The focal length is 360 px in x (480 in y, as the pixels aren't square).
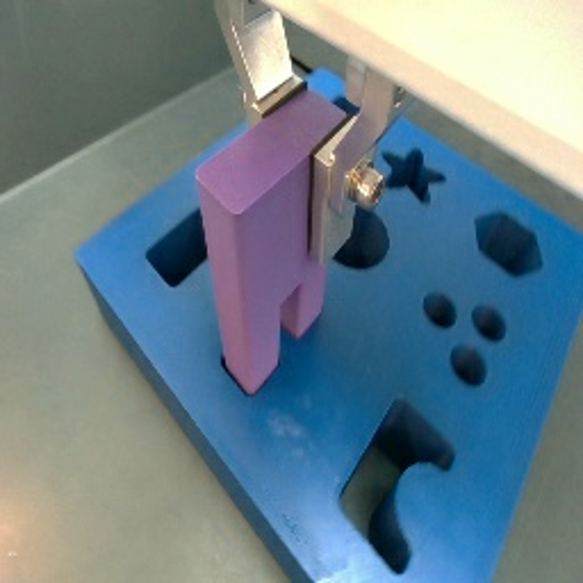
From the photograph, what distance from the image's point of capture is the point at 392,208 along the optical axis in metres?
0.23

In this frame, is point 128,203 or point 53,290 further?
point 128,203

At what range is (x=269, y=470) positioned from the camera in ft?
0.49

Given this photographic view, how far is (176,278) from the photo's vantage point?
23.4cm

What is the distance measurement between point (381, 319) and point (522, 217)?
0.12 metres

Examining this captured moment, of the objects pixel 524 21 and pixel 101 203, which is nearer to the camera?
pixel 524 21

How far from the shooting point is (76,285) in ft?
0.81

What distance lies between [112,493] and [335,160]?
0.562 feet

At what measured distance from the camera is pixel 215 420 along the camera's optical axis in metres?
0.16

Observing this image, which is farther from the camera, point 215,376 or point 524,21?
point 215,376

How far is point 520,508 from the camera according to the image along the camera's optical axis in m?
0.19

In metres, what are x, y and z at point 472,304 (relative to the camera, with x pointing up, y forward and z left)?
(-0.005, 0.195, -0.104)

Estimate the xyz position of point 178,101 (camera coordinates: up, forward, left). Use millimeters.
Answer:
(144, 357, 107)

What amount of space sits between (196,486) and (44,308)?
142 millimetres

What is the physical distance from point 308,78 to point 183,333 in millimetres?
207

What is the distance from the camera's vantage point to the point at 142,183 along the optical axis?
29.9 centimetres

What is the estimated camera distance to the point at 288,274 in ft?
0.47

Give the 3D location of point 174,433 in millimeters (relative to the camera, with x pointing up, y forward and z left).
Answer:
(-61, 203, 64)

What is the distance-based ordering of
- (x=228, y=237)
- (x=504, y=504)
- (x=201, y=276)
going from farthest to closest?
1. (x=201, y=276)
2. (x=504, y=504)
3. (x=228, y=237)

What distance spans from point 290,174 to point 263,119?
0.02m

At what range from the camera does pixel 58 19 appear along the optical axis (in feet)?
0.88

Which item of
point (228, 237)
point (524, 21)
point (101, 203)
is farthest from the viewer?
point (101, 203)

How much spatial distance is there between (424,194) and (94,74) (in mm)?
277
